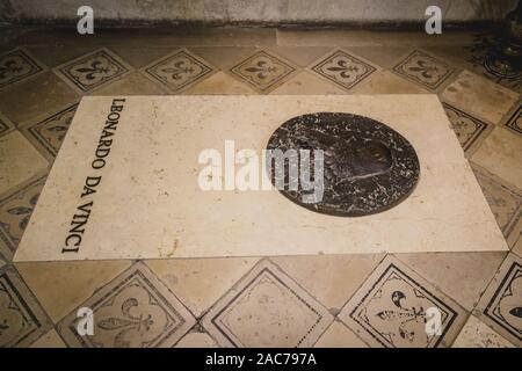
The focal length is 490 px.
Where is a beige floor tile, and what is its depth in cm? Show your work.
Pixel: (130, 314)
Edges: (57, 326), (183, 306)
Span in the image = sqrt((183 - 57)**2 + (326 - 306)**2) = 128 px
True span ~ 43.8 cm
Distance = focal length * true span / span in the image = 490 * 43.8 / 128 = 167.7 cm
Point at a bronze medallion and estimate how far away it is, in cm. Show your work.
Pixel: (350, 162)
Edges: (272, 136), (415, 183)
Span in the image = sqrt((415 - 272)**2 + (183 - 136)**2) = 151 px
True span ~ 64.4 cm
Distance = focal length * true span / span in the image = 490 * 64.4 / 151 = 209.0 cm
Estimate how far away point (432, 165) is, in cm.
211.7
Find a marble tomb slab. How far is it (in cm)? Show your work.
Pixel: (238, 219)
Edges: (46, 184), (478, 184)
Span in the image = 478 - 46 = 432 px
True span ~ 174.3 cm
Distance = focal length * true span / span in the image = 490 * 174.3 / 432 = 197.7 cm
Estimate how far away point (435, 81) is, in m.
2.53
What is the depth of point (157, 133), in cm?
221.4
